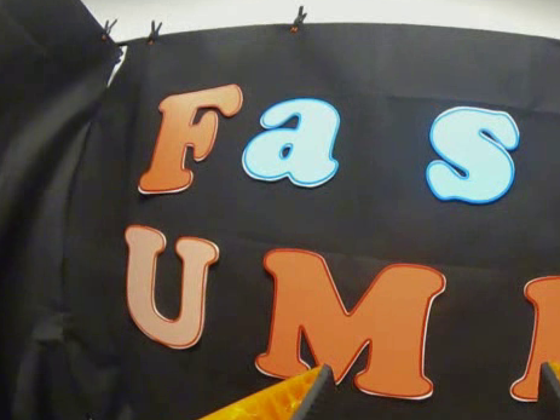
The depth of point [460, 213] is 67.2 cm.
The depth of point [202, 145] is 101.1 cm.
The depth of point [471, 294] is 61.2 cm.
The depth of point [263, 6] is 195.4 cm.
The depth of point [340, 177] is 80.4 cm.
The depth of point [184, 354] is 88.5 cm.
